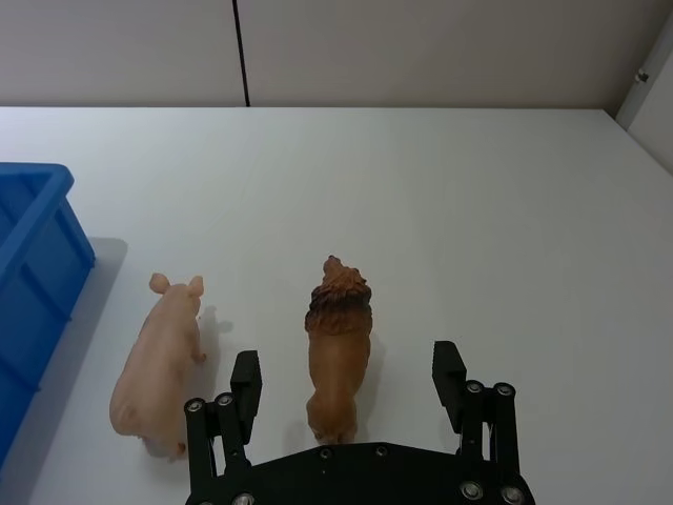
Looking at this photo, would you say point (648,438) is nearer to the camera than point (186,25)? Return a boolean. -> True
Determine the distance from point (591,226) to the pink doll located at (162,359). [cm] -> 33.1 cm.
farther from camera: point (135,43) than point (549,378)? Return a boolean. -> True
What distance separates point (135,43) from point (549,378) in cm? -> 48.2 cm.
